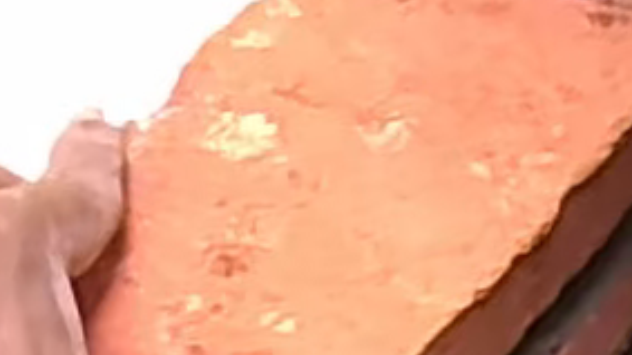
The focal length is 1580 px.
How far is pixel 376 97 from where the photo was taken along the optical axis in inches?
14.81

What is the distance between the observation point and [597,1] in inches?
15.44

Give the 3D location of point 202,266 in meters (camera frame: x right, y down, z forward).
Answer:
(-0.025, 0.020, 0.349)

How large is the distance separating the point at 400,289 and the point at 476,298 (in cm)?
1.7

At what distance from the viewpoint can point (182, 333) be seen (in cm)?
33.8

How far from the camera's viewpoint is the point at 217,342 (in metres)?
0.337

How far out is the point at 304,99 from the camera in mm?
377

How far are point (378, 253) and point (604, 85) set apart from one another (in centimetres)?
7.2

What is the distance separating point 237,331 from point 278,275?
0.053 ft

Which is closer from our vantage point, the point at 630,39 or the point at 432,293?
the point at 432,293

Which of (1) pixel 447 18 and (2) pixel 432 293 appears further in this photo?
(1) pixel 447 18

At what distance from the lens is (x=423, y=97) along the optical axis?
0.376 meters

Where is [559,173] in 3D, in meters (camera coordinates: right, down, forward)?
(0.056, -0.001, 0.360)

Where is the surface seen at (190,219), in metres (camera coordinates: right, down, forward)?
(-0.028, 0.009, 0.357)

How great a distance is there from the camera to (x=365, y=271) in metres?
0.346

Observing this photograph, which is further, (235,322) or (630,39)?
(630,39)

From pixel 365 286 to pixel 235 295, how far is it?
0.028 meters

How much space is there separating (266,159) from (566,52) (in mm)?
78

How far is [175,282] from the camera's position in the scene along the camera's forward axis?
1.137 ft

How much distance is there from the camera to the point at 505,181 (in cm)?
35.9

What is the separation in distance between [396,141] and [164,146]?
54 mm
